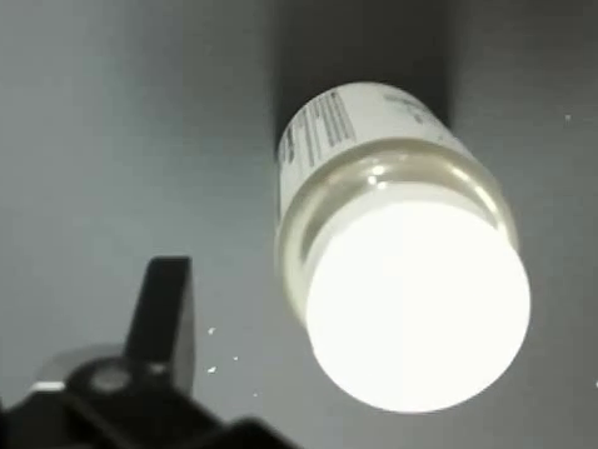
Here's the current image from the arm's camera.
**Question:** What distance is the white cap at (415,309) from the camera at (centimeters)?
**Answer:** around 16.6 cm

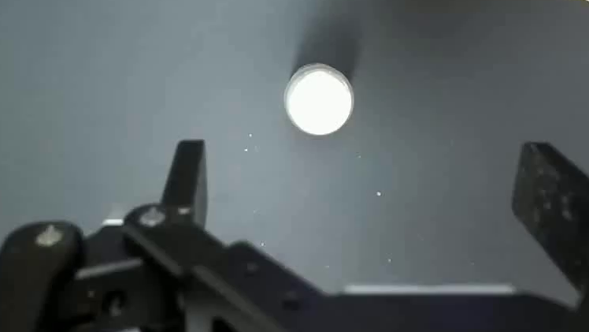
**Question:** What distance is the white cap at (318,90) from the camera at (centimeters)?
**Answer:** around 39.1 cm

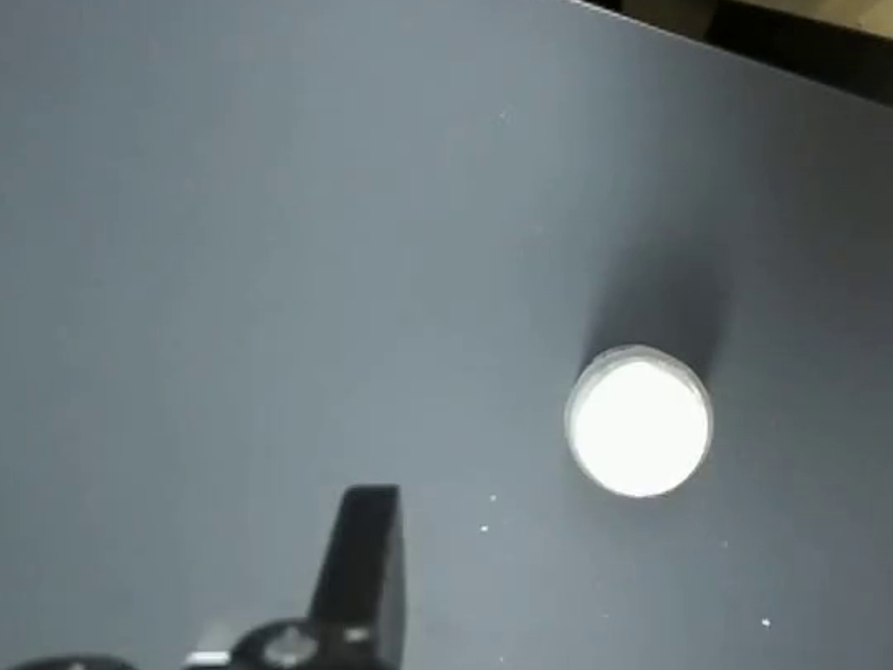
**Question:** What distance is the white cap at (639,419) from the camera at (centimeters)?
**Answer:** around 38.7 cm

